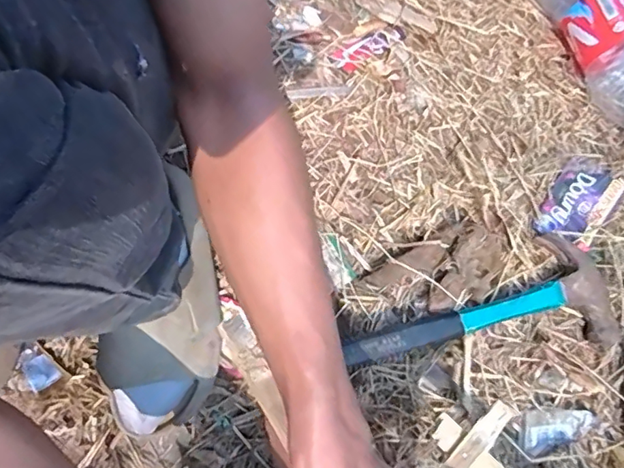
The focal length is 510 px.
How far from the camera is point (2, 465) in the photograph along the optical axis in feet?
0.879

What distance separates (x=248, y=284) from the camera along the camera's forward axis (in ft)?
1.028

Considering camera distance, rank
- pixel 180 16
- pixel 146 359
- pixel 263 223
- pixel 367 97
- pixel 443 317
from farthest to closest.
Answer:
pixel 367 97, pixel 443 317, pixel 146 359, pixel 263 223, pixel 180 16

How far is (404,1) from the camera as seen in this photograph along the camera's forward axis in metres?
0.619

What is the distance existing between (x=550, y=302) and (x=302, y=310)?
13.04 inches

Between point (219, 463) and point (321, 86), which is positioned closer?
point (219, 463)

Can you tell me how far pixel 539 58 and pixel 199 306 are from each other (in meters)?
0.505

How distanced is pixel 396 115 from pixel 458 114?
7.5 centimetres

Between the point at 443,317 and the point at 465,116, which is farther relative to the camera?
the point at 465,116

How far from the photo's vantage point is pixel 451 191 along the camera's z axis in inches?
22.10

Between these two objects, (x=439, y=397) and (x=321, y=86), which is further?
(x=321, y=86)

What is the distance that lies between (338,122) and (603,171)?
1.016 feet

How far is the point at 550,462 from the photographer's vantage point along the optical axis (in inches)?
19.26

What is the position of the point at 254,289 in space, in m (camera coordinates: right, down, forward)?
(-0.035, 0.034, 0.311)

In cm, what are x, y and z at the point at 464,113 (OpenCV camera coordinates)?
(17.4, -13.6, 59.5)

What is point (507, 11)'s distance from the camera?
0.650 m

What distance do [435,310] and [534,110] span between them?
280 millimetres

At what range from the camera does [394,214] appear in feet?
1.826

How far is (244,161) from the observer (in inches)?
12.11

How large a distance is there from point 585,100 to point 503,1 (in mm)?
158

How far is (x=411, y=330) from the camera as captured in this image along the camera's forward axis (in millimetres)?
495

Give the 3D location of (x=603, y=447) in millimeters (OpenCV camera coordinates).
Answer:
(287, 210, 494)

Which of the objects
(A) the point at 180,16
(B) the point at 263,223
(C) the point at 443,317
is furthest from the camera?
(C) the point at 443,317
